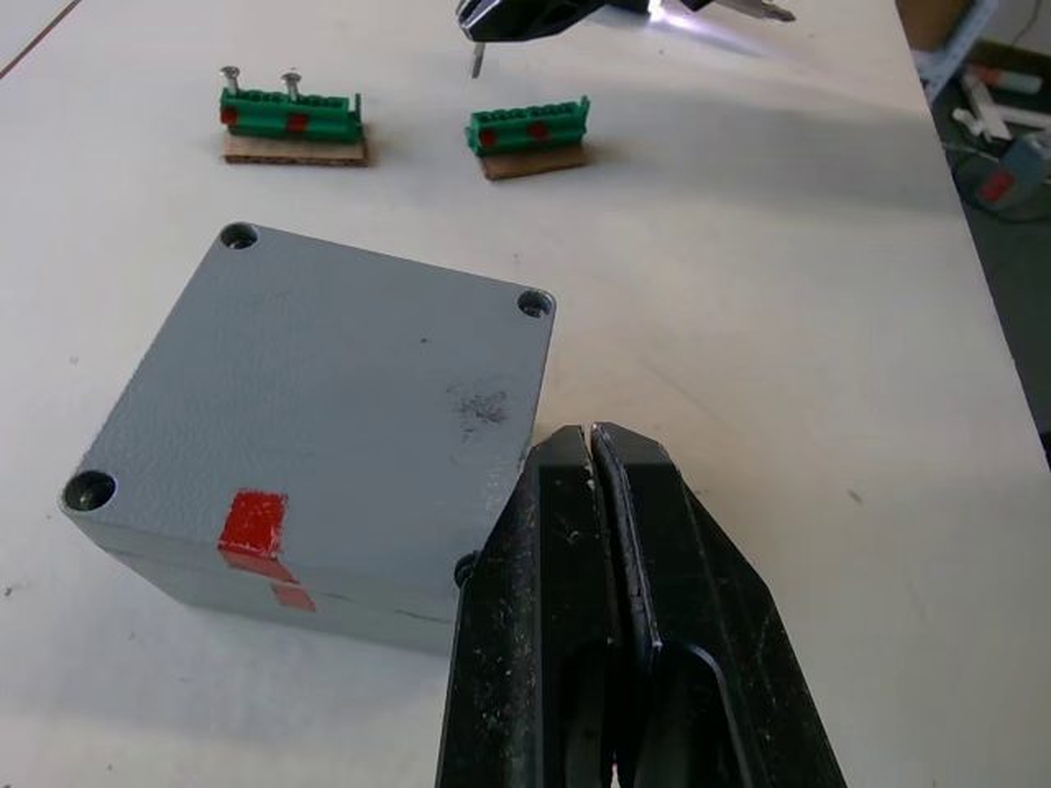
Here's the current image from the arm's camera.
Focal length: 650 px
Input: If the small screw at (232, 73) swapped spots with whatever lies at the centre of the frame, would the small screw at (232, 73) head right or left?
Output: right
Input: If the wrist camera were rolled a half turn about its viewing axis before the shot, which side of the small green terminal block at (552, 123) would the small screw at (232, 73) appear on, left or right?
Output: right
